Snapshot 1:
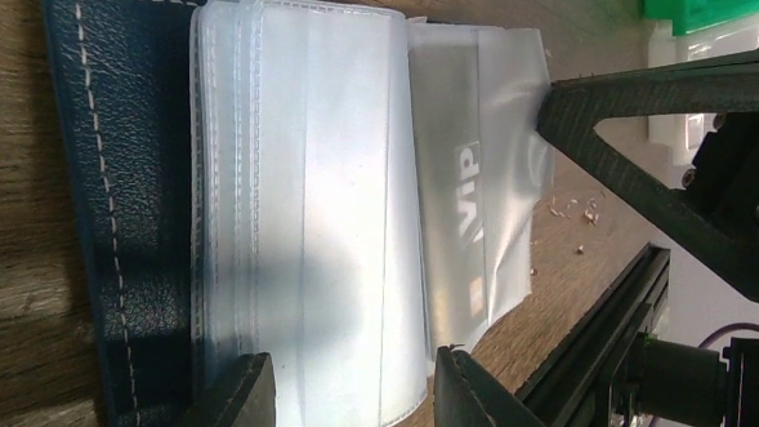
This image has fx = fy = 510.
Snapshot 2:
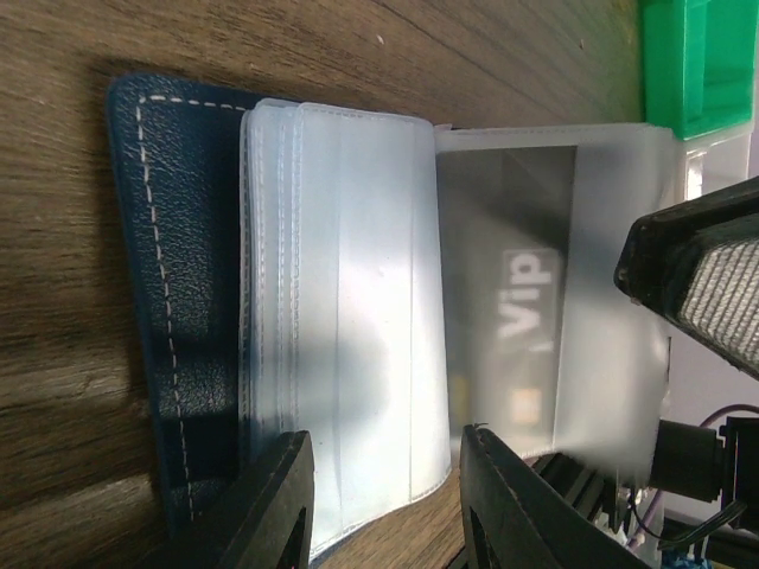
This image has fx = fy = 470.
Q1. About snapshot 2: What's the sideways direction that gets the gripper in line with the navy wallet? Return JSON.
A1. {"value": "left"}

